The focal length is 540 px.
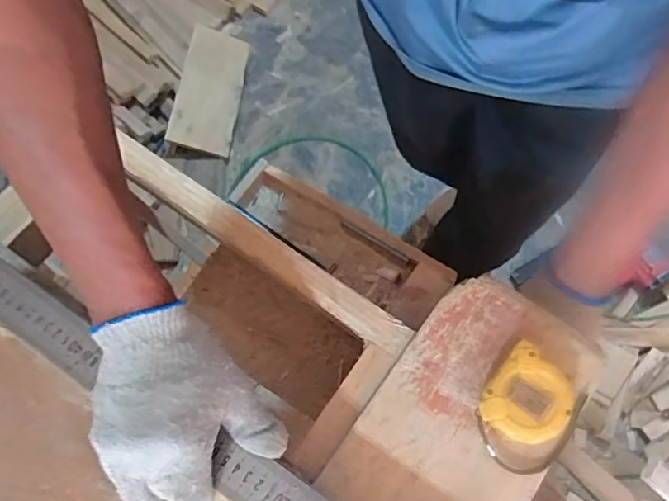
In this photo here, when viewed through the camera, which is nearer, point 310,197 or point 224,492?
point 224,492

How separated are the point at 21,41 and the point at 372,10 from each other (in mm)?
366

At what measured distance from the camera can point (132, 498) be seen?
0.389 metres

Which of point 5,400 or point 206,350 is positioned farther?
point 5,400

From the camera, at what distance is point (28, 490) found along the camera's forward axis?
456 mm

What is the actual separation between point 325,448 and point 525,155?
440mm

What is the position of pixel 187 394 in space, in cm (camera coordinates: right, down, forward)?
(-9.5, 9.7, 37.4)

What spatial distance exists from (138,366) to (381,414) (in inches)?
7.23

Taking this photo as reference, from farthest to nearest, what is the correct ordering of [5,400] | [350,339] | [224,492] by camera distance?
1. [350,339]
2. [5,400]
3. [224,492]

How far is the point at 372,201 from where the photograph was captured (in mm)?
1336

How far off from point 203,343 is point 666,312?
112.8 cm

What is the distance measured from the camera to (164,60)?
4.443 ft

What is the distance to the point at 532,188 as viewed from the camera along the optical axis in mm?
681

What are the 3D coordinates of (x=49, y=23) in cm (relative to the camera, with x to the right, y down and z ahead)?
(-15.1, -12.3, 32.5)

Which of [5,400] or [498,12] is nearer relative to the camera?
[498,12]

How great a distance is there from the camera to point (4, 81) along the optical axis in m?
0.320

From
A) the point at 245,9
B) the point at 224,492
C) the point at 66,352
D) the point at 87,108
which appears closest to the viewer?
the point at 87,108

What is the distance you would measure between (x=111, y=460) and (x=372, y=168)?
107.8cm

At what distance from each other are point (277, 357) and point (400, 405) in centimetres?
21.1

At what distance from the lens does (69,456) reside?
46.0 centimetres

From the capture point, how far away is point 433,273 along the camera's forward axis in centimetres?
57.4

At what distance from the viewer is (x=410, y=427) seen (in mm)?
423

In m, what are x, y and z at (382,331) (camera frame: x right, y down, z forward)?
(0.045, 0.072, 0.470)
